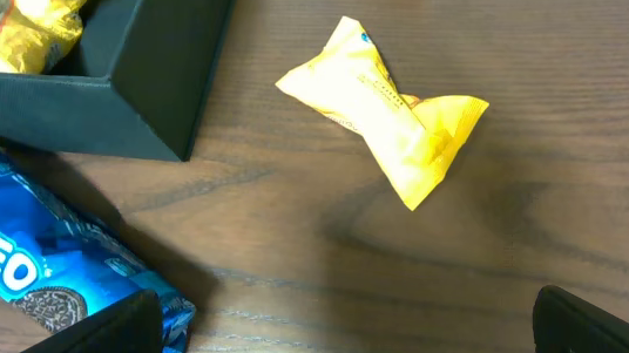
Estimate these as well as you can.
> For the fingertips to meet the yellow wrapper at (413, 130), what sideways, vertical and forward/back shift is required? Use cm. Return JSON. Positive means right and up and forward.
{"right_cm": 3.4, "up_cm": 1.5, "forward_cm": 10.7}
> I want to know the distance between the gripper fingertips and the blue Oreo packet at (44, 253). Use cm. Return JSON.
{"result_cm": 15.0}
